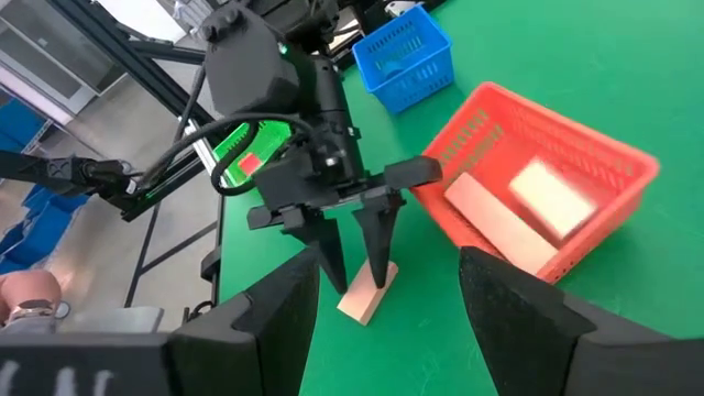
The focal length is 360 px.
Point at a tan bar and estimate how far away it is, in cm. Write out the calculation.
Position in the image: (363, 297)
Opposite edges: (354, 279), (382, 296)
Size in the image = √((382 - 354)² + (296 - 279)²) = 33 px
True size ≈ 3.1 cm
Depth = focal length × true size / size in the image = 360 × 3.1 / 33 = 33.8 cm
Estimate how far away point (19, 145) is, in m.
3.296
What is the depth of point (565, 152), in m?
0.281
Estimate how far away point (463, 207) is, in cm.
31.5
